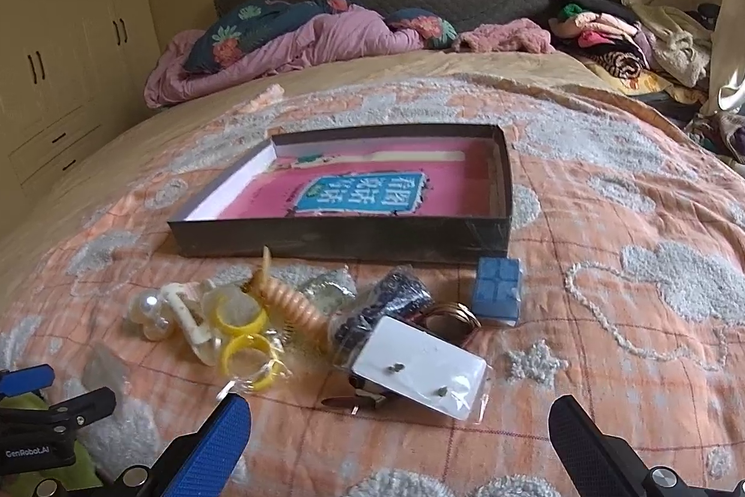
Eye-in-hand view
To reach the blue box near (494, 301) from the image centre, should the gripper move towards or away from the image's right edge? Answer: towards
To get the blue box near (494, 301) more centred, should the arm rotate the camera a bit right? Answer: yes
